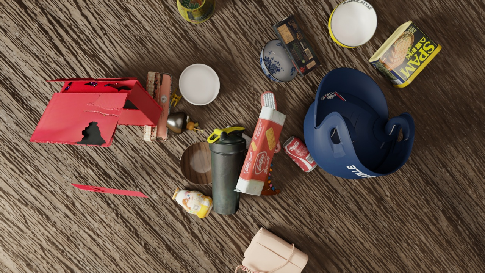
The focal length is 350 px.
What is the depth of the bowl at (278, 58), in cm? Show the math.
Endpoints: (268, 41), (289, 81)
Actual size ≈ 11.6 cm
Size in pixels = √((289 − 268)² + (81 − 41)²) = 45 px
Distance = focal length × actual size ÷ size in pixels = 350 × 11.6 ÷ 45 = 90.2 cm
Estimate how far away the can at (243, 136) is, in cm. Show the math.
Endpoints: (227, 126), (248, 148)
Actual size ≈ 8.3 cm
Size in pixels = √((248 − 227)² + (148 − 126)²) = 30 px
Distance = focal length × actual size ÷ size in pixels = 350 × 8.3 ÷ 30 = 96.8 cm
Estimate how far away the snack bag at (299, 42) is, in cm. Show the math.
Endpoints: (282, 20), (311, 71)
Actual size ≈ 15.2 cm
Size in pixels = √((311 − 282)² + (71 − 20)²) = 59 px
Distance = focal length × actual size ÷ size in pixels = 350 × 15.2 ÷ 59 = 90.2 cm
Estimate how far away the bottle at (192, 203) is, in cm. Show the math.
Endpoints: (174, 192), (210, 210)
Actual size ≈ 11.0 cm
Size in pixels = √((210 − 174)² + (210 − 192)²) = 40 px
Distance = focal length × actual size ÷ size in pixels = 350 × 11.0 ÷ 40 = 96.2 cm
